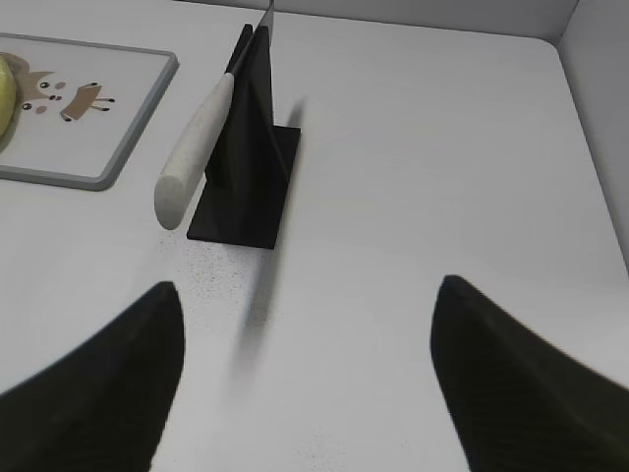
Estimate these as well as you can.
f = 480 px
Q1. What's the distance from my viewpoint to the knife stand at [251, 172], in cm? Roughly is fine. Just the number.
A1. 41

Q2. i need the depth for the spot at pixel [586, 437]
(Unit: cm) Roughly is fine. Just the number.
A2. 6

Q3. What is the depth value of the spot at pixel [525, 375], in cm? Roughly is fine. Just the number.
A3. 8

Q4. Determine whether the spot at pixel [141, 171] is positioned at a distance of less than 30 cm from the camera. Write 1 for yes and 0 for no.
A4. 0

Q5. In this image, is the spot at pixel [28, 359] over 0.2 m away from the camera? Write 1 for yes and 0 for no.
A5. 1

